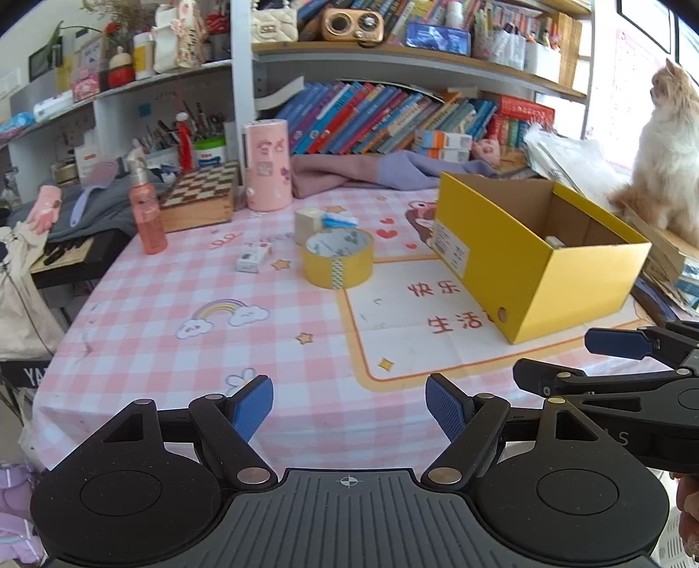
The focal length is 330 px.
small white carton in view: YES
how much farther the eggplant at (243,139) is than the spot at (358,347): not found
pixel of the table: (144,315)
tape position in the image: (339,259)
